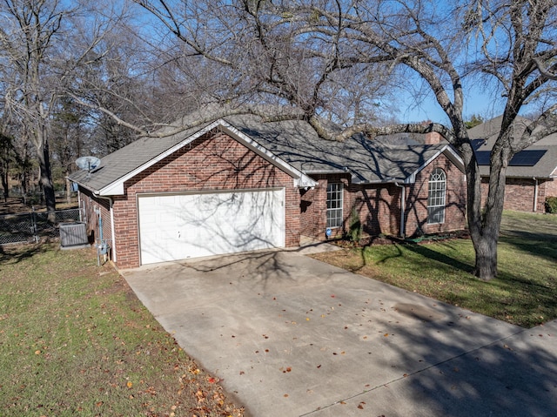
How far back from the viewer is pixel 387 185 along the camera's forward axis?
15.9 meters

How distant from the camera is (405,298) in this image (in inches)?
347

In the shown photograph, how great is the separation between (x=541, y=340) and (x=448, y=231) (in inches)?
448

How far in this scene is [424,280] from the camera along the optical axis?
1007 cm

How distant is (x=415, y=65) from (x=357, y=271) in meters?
5.56

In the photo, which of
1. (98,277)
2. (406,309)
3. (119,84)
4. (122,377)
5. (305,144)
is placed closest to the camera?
(122,377)

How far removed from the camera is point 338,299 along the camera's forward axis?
8.66 meters

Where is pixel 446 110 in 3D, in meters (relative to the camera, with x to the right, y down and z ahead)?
(4.28, -2.48, 9.92)

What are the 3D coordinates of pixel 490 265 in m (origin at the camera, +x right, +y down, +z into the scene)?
(5.45, 1.46, 10.05)

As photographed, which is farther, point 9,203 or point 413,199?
point 9,203

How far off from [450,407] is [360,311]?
3.22 meters

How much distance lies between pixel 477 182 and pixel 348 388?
6973mm

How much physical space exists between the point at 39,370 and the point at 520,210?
2747 centimetres

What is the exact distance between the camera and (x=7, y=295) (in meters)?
8.71

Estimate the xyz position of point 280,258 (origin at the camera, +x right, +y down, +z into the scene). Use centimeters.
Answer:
(7, 154, 1212)

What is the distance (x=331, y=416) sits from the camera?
15.3ft

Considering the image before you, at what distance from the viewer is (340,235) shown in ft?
50.6

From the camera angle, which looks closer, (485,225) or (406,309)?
(406,309)

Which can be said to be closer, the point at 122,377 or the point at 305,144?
the point at 122,377

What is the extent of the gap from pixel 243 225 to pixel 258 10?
6.67m

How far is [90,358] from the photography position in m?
5.86

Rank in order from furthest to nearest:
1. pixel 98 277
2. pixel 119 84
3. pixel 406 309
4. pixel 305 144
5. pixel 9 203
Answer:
pixel 9 203
pixel 119 84
pixel 305 144
pixel 98 277
pixel 406 309

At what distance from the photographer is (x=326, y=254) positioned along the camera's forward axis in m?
12.7
